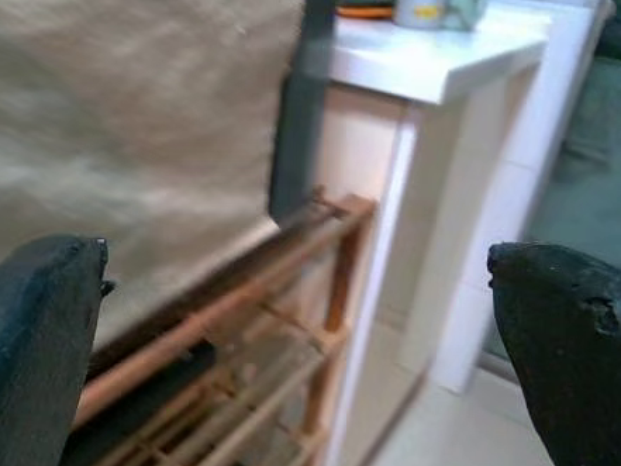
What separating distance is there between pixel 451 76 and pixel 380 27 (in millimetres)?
297

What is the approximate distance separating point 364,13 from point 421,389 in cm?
76.7

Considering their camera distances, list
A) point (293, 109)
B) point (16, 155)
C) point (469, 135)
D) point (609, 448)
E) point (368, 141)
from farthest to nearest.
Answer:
point (469, 135) → point (368, 141) → point (293, 109) → point (16, 155) → point (609, 448)

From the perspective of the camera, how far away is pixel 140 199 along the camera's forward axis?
1.075ft

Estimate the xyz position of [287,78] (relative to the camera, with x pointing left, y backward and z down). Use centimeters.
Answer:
(1.8, -42.7, -11.9)

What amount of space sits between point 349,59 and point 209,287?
0.977 ft

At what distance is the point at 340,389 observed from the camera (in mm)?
788

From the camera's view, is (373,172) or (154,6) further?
(373,172)

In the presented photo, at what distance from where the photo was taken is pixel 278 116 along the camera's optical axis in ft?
1.436

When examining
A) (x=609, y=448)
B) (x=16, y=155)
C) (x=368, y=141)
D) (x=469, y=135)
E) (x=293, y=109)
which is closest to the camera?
(x=609, y=448)

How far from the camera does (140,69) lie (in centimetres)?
29.2

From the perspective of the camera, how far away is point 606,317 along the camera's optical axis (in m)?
0.075

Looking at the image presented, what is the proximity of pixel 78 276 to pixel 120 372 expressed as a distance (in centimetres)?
30.1

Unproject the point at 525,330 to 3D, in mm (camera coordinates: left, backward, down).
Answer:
(-34, -93, 15)

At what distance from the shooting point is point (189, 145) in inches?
13.89

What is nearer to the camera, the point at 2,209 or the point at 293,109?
the point at 2,209

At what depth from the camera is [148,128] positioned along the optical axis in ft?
1.029

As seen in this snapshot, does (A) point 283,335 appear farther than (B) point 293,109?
Yes

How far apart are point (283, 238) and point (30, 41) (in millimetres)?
346

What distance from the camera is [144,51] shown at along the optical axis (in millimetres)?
289

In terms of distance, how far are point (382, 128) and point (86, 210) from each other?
403mm

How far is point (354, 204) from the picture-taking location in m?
0.649

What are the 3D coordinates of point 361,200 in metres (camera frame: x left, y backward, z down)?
(-0.057, -0.661, -0.038)
